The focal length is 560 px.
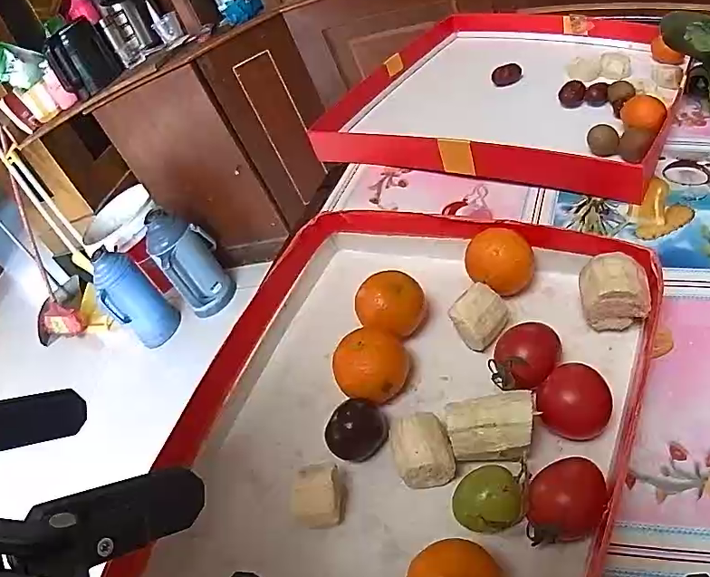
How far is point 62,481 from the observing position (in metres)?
1.50

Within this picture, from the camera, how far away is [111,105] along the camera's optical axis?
140.6cm

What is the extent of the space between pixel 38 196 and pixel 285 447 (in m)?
1.97

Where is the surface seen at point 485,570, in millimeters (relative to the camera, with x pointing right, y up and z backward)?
(44, -98, -174)

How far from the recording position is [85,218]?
1936mm

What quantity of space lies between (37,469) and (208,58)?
4.443ft

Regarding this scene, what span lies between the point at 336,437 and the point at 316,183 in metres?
1.44

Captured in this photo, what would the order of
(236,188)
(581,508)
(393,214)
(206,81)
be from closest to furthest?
1. (581,508)
2. (393,214)
3. (206,81)
4. (236,188)

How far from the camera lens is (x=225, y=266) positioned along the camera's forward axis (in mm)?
1823

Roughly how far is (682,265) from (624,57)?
0.25 meters

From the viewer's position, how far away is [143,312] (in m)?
1.66

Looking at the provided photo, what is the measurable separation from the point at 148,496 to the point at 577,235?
230 mm

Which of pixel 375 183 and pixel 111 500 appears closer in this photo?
pixel 111 500

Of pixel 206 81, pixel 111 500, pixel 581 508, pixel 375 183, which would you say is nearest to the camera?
pixel 111 500

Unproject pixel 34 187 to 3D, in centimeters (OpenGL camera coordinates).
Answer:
(-116.6, 42.9, -177.6)

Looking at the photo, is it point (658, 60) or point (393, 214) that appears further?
point (658, 60)

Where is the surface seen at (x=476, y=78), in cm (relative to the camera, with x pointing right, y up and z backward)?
(10.2, 19.9, -48.6)

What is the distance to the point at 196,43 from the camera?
1325mm

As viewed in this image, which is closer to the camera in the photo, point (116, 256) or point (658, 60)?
point (658, 60)

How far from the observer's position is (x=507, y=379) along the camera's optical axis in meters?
0.23

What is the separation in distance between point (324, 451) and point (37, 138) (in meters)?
1.77

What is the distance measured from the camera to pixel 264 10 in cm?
129.6

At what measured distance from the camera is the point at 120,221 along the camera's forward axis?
5.649ft
